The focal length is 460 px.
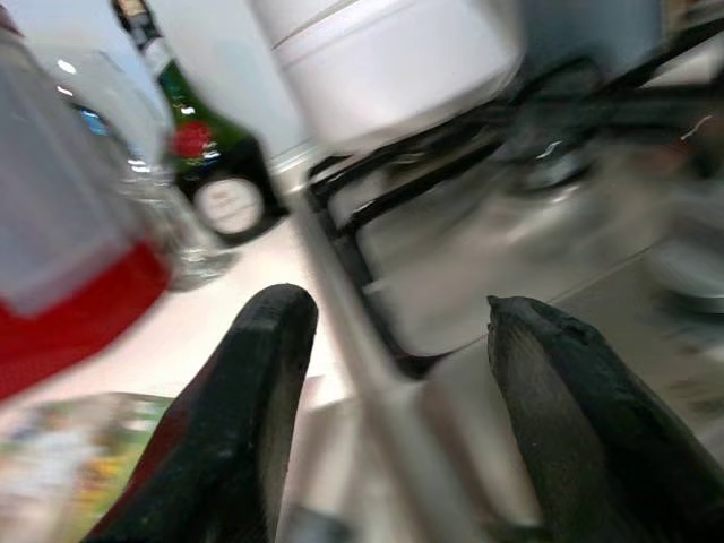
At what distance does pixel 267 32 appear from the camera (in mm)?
363

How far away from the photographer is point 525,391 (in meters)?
0.086

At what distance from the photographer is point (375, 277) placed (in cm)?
24.5

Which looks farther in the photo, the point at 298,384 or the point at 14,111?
the point at 14,111

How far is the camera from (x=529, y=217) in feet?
0.755

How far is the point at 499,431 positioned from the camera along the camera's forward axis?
11.5 centimetres

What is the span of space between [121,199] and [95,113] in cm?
8.5

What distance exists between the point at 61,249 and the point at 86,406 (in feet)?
0.694

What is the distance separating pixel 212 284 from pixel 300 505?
0.951ft

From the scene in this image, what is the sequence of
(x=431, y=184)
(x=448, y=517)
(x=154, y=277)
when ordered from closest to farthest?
(x=448, y=517), (x=431, y=184), (x=154, y=277)

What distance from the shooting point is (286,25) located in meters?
0.333

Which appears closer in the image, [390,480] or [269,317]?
[269,317]

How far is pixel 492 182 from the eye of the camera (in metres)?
0.272

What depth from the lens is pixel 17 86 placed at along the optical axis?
0.354 m

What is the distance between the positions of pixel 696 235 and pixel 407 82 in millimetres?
243

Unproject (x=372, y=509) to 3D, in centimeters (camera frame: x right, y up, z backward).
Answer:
(0.3, -7.3, -13.3)

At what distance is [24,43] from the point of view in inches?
15.53

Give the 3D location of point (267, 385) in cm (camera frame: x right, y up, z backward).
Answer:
(-1.3, -1.7, -6.5)

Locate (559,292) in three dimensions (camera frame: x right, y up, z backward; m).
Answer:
(0.074, -0.011, -0.169)

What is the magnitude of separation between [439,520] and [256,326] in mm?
68

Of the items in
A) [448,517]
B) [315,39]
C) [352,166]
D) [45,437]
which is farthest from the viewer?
[352,166]

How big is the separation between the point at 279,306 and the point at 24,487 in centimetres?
14.7
